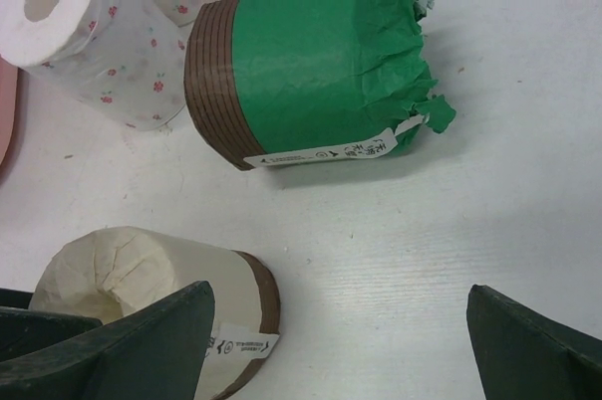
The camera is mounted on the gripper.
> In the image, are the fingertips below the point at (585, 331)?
no
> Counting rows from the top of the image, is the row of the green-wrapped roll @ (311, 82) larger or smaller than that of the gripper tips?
smaller
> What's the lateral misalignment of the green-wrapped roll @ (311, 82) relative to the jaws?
left 17 mm
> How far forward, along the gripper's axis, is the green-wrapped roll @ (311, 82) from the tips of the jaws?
144 mm
